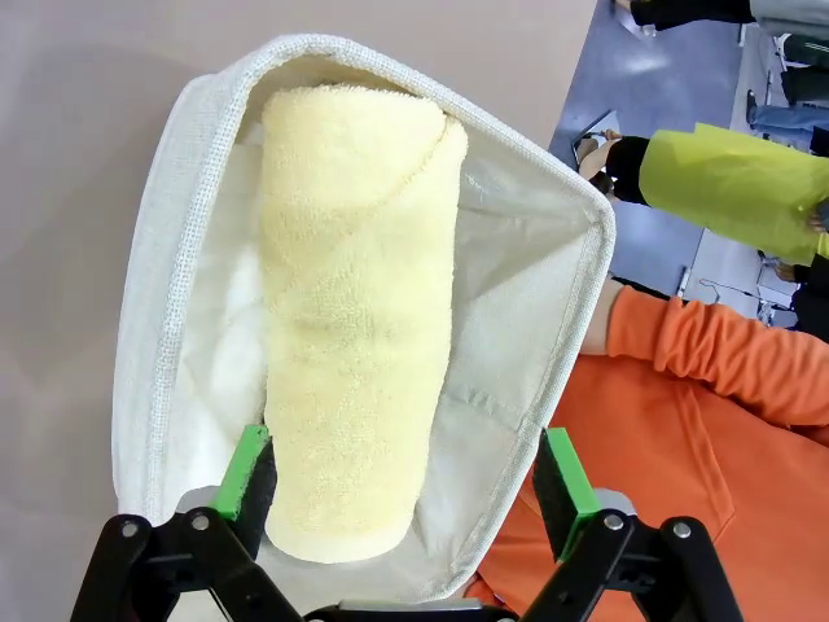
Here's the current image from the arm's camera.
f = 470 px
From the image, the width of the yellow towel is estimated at 76 millimetres.
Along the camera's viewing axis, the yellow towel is 173 millimetres out.
